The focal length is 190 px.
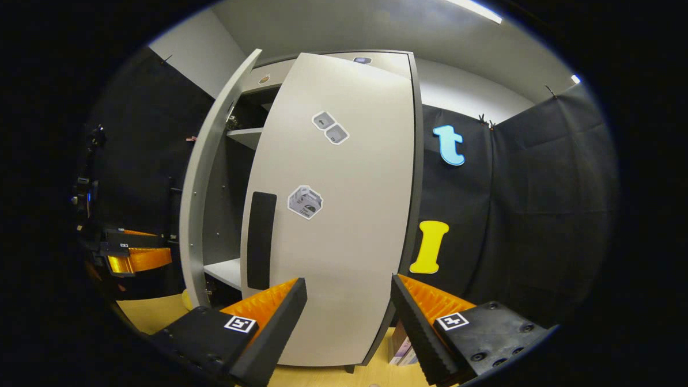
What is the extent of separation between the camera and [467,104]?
3.023ft

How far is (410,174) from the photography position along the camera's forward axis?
0.993ft

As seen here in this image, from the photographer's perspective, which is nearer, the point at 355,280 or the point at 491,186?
the point at 355,280

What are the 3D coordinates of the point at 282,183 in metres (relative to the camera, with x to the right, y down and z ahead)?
(-0.106, -0.020, 0.303)

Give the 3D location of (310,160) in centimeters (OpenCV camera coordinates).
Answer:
(-5.7, -6.4, 30.7)

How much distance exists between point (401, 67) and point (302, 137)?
326mm

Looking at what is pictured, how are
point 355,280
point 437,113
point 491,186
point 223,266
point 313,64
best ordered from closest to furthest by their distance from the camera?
point 355,280 → point 313,64 → point 223,266 → point 491,186 → point 437,113

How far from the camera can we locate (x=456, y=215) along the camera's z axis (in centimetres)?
79.3

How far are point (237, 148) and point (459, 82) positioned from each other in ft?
5.17

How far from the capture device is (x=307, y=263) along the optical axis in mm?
291

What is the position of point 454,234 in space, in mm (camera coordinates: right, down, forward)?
(558, 230, 781)

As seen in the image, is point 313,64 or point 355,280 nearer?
point 355,280

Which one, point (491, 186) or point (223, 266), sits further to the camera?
point (491, 186)

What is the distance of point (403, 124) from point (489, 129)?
0.97 meters

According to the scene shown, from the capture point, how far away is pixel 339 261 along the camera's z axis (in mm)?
291

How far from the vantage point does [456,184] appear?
2.666 ft

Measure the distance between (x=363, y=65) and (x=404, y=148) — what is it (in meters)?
0.27

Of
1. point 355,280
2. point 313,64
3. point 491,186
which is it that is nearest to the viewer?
point 355,280

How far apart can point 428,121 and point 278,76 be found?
832mm

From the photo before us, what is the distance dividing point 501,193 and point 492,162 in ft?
0.73

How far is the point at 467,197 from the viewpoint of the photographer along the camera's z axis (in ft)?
2.60

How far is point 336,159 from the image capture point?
308mm

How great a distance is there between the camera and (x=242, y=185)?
0.53 metres
